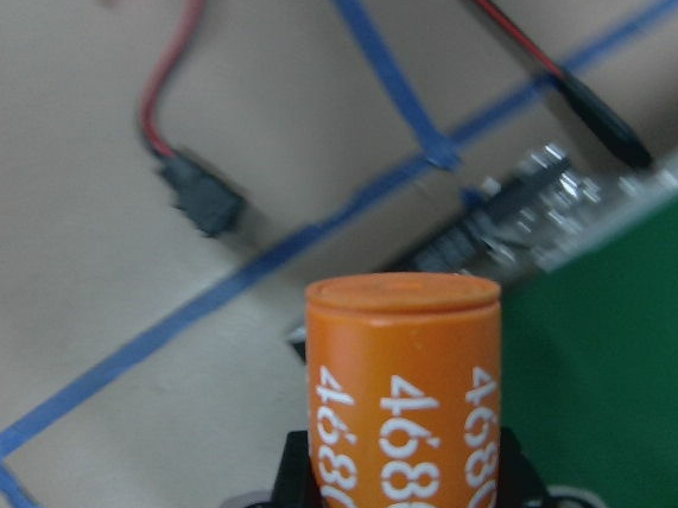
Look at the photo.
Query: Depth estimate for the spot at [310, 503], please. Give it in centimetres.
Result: Around 12.7 cm
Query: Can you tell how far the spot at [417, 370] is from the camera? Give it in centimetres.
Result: Around 11.2 cm
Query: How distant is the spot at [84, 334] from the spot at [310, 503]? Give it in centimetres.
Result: Around 15.7 cm
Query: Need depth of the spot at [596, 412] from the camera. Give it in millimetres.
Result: Around 186 mm
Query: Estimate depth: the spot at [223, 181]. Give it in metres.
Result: Around 0.238 m
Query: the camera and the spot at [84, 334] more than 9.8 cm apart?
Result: Yes
